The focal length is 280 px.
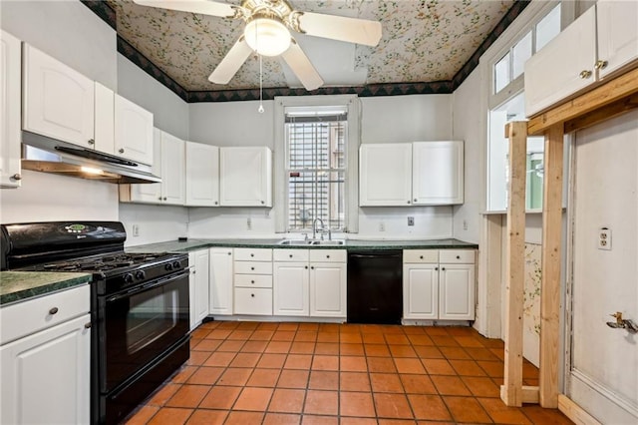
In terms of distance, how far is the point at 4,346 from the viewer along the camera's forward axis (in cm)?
109

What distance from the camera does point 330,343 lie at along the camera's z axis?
267 centimetres

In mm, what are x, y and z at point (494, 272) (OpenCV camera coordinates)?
(1735, 595, 2779)

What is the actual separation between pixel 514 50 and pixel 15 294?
356cm

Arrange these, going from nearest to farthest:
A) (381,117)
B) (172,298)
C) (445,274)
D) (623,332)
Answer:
(623,332) < (172,298) < (445,274) < (381,117)

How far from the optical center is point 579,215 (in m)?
1.69

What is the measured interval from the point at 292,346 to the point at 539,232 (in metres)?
2.26

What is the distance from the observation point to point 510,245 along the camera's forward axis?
5.99 feet

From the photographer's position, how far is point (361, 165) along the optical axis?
339cm

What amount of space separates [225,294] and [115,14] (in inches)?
110

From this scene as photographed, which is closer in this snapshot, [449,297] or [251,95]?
[449,297]

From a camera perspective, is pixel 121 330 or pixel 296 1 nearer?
pixel 121 330

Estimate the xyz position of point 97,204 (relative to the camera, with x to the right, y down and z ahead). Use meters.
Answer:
(-1.76, -0.07, 2.23)

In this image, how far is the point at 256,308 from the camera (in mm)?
3164

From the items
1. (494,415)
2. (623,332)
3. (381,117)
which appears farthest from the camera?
(381,117)

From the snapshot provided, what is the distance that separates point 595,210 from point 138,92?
12.7 ft

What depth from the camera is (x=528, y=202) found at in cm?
237

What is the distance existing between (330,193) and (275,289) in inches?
56.4

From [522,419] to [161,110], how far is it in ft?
13.8

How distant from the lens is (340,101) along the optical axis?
364 centimetres

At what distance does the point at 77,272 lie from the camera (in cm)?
149

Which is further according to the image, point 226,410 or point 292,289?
point 292,289

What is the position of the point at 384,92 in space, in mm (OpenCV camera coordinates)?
(839, -1544, 3623)
